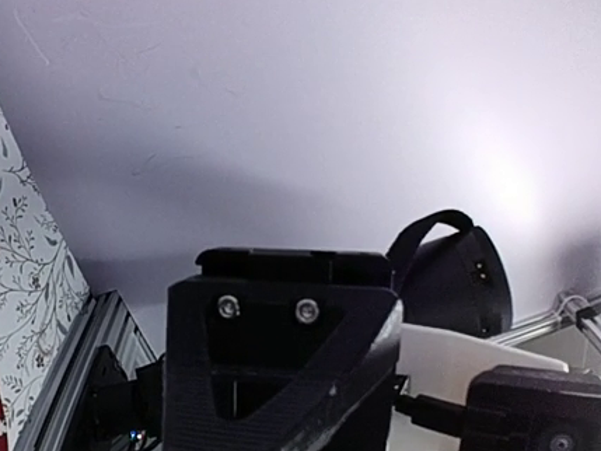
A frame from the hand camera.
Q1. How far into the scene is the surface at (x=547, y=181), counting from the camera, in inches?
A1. 27.5

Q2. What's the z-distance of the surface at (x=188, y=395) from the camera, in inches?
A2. 3.4

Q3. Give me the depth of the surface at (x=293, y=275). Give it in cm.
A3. 14.5

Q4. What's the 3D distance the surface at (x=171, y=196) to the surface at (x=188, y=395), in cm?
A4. 57.5

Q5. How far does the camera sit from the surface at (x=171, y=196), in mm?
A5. 636

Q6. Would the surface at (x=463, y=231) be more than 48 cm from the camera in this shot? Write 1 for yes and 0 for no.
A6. 0

